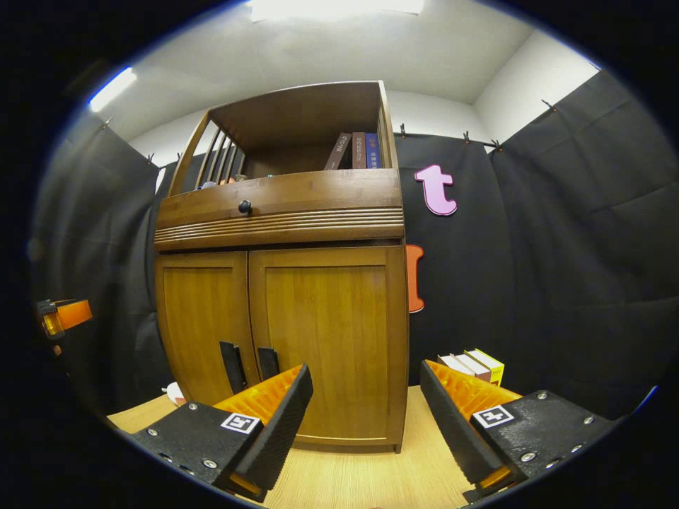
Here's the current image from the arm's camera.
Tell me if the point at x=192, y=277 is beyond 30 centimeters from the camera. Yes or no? Yes
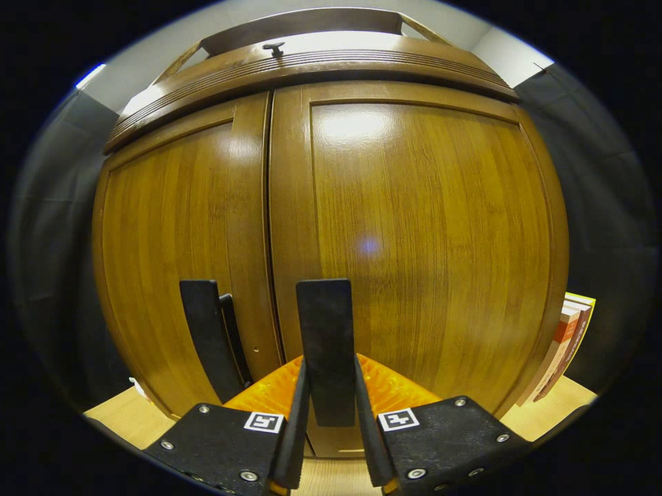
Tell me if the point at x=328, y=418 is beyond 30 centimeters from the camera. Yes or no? No
